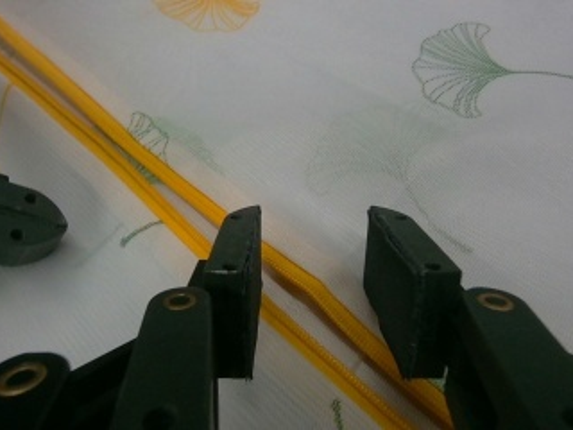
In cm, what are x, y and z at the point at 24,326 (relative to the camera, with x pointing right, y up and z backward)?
(-7.8, -3.3, -11.4)

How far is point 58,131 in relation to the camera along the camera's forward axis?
0.14m

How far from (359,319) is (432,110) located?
0.08 metres

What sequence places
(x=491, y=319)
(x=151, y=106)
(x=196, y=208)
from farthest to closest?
(x=151, y=106)
(x=196, y=208)
(x=491, y=319)

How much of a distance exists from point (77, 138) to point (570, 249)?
0.17m

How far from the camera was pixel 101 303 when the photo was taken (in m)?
0.12

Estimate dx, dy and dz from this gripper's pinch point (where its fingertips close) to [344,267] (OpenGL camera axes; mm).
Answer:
(9, -9, -1)

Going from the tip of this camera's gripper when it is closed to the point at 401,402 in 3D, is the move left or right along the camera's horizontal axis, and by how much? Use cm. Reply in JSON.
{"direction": "right", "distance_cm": 2.1}

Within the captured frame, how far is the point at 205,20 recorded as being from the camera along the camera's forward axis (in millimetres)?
167

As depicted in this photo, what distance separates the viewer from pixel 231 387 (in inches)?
3.99

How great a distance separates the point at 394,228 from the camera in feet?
0.27

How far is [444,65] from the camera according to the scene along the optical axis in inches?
5.81

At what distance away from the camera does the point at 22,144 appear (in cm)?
14.4

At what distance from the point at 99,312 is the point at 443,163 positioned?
11.7cm

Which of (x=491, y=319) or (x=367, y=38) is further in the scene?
(x=367, y=38)

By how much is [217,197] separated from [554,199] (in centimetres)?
10.5

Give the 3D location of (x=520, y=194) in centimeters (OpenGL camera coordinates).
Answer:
(7.2, 0.6, -12.0)

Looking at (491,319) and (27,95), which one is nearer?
(491,319)

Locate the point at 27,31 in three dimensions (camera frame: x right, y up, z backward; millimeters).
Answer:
(-115, 82, -170)

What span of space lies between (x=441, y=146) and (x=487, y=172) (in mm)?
17

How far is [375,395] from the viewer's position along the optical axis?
0.321ft

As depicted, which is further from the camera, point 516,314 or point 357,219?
point 357,219

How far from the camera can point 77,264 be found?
122 millimetres

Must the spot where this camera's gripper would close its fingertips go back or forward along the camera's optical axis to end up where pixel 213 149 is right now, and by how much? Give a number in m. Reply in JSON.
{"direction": "forward", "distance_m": 0.025}

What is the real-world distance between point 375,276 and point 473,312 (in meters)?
0.03

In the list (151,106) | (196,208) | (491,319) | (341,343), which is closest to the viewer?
(491,319)

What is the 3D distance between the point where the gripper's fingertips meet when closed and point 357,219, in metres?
0.02
